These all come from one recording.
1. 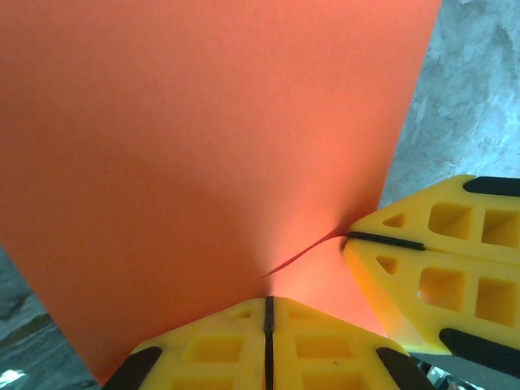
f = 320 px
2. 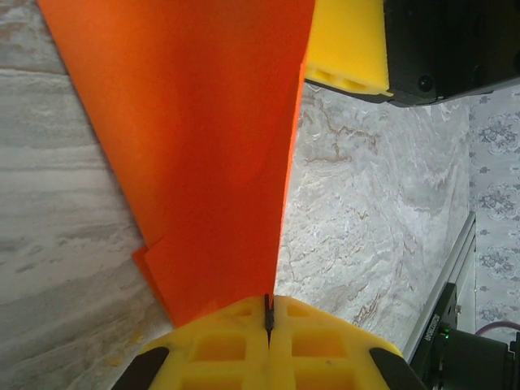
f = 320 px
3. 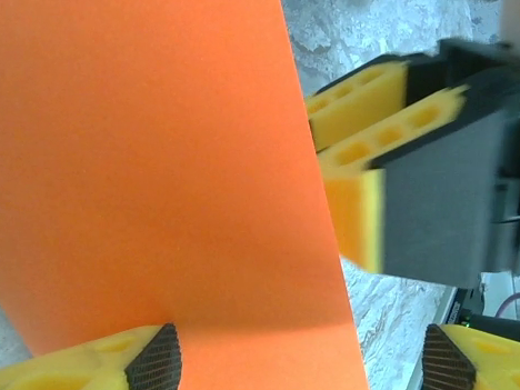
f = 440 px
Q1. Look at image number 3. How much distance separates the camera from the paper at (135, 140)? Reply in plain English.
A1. The z-distance from the camera to the paper at (135, 140) is 8.0 centimetres.

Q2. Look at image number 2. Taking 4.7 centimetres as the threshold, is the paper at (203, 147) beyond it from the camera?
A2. yes

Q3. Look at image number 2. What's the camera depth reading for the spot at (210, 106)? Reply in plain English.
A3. The distance between the lens and the spot at (210, 106) is 9.6 centimetres.

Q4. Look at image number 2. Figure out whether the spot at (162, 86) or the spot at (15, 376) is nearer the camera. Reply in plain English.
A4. Checking the spot at (15, 376) against the spot at (162, 86), the one with less depth is the spot at (15, 376).

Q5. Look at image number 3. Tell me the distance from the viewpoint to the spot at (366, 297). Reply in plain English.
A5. Looking through the camera, the spot at (366, 297) is about 29.0 centimetres away.

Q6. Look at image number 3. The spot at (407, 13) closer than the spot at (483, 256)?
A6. no

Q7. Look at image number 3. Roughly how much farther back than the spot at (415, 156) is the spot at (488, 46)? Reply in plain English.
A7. From the camera, the spot at (488, 46) is more distant than the spot at (415, 156) by 3.6 centimetres.

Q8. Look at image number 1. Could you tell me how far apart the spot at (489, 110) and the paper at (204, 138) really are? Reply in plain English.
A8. From the spot at (489, 110) to the paper at (204, 138) it is 16.3 centimetres.

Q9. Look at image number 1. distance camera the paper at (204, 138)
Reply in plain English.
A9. Seen from the camera, the paper at (204, 138) lies at a depth of 5.6 centimetres.

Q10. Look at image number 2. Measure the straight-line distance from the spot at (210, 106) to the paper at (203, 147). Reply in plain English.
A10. Measured point to point, the spot at (210, 106) and the paper at (203, 147) are 1.2 centimetres apart.

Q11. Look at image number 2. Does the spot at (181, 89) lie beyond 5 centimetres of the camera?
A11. yes

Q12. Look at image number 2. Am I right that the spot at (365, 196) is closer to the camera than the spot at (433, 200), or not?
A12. yes

